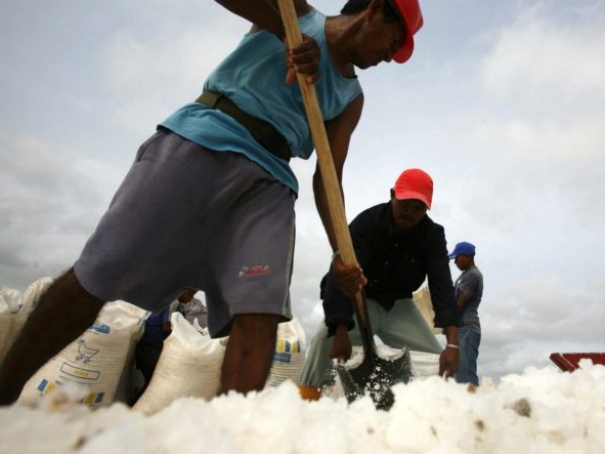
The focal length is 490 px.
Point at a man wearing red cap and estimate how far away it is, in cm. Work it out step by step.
Location: (390, 283)
Endpoints: (327, 383), (431, 180)
Apparent span = √((431 − 327)² + (383 − 180)²) = 228 px
Real span ≈ 118.6 cm
Depth = focal length × real span / apparent span = 490 × 118.6 / 228 = 254.9 cm
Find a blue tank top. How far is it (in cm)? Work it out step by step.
Location: (265, 100)
Endpoints: (189, 139), (333, 66)
Apparent span = √((333 − 189)² + (139 − 66)²) = 161 px
Real span ≈ 47.4 cm
Depth = focal length × real span / apparent span = 490 × 47.4 / 161 = 144.3 cm
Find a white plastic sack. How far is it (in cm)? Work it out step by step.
Location: (92, 358)
Endpoints: (27, 403), (144, 314)
Apparent span = √((144 − 27)² + (403 − 314)²) = 147 px
Real span ≈ 72.2 cm
Depth = focal length × real span / apparent span = 490 × 72.2 / 147 = 240.7 cm
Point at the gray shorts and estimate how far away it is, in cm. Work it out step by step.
Location: (195, 234)
Endpoints: (96, 230), (293, 240)
Apparent span = √((293 − 96)² + (240 − 230)²) = 197 px
Real span ≈ 51.4 cm
Depth = focal length × real span / apparent span = 490 × 51.4 / 197 = 127.8 cm
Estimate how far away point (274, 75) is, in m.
1.462
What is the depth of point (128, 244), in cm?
121.2
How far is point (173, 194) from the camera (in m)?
1.252
